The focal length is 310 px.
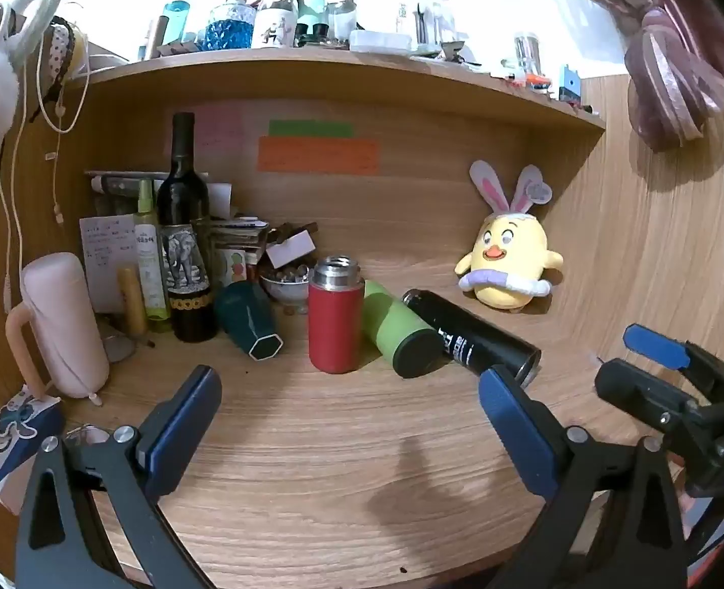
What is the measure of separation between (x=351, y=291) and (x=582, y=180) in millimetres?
445

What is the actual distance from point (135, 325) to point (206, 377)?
38.8 centimetres

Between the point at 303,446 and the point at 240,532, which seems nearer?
the point at 240,532

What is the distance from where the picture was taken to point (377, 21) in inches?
14.74

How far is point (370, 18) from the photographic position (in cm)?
37.2

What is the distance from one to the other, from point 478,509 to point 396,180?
51.4 centimetres

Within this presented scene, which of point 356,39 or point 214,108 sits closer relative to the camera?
point 356,39

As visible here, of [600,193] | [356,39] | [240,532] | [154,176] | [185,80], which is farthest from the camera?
[600,193]

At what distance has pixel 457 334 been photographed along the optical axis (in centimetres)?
36.6

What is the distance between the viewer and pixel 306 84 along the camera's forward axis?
35.1cm

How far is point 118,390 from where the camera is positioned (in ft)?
0.865

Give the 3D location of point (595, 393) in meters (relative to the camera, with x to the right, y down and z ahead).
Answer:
(0.318, 0.137, 0.318)

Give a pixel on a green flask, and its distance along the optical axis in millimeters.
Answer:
(399, 330), 347 millimeters

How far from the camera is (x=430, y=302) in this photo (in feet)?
1.380

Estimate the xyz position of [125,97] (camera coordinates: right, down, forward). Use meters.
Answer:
(-0.347, -0.285, 0.285)

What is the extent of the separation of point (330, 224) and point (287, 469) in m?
0.424

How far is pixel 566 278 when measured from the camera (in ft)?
1.559

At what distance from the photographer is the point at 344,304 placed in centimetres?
32.2
